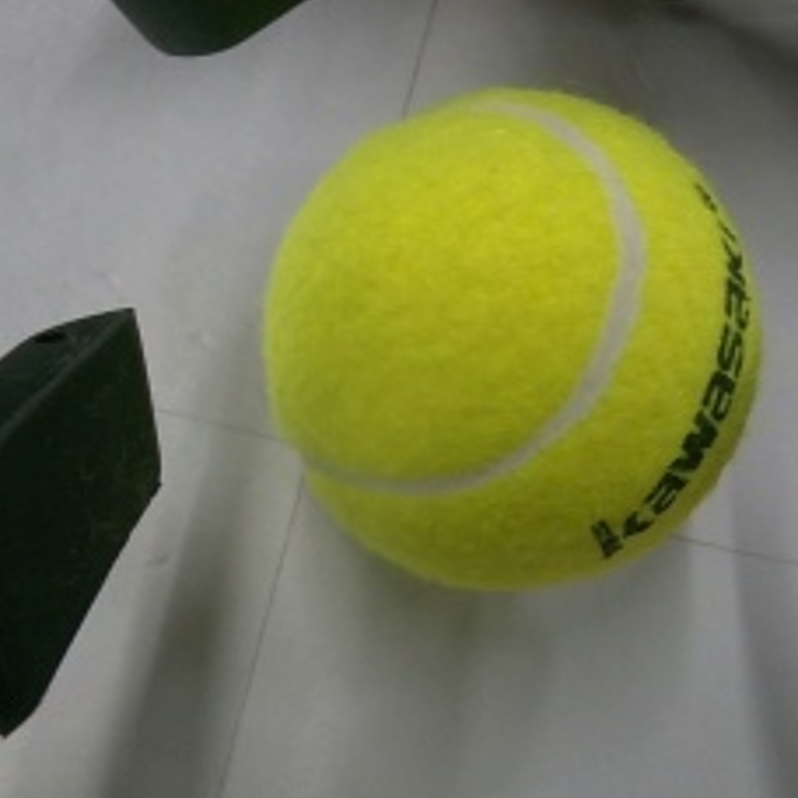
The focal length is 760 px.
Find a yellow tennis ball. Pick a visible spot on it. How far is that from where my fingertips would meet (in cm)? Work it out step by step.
Where the fingertips would meet: pixel (474, 380), depth ≈ 10.8 cm
Yellow tennis ball: pixel (512, 337), depth ≈ 8.0 cm
Forward = object depth - fingertip depth = 8.0 - 10.8 = -2.8 cm
Right of the fingertips ≈ 0.3 cm
Down from the fingertips ≈ -0.3 cm
Straight-line distance = √(forward² + right² + down²) = √((-2.8)² + 0.3² + (-0.3)²) = 2.8 cm
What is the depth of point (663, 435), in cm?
8.3
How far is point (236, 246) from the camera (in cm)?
14.8
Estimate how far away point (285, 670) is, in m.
0.117
